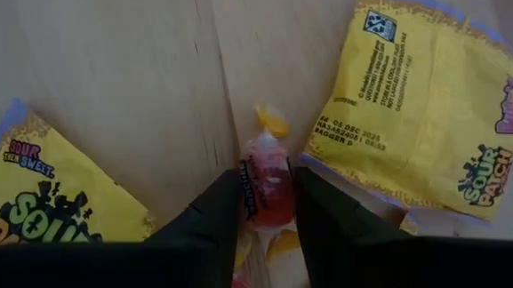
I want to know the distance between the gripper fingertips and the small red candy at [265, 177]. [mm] I estimate 13 millimetres.
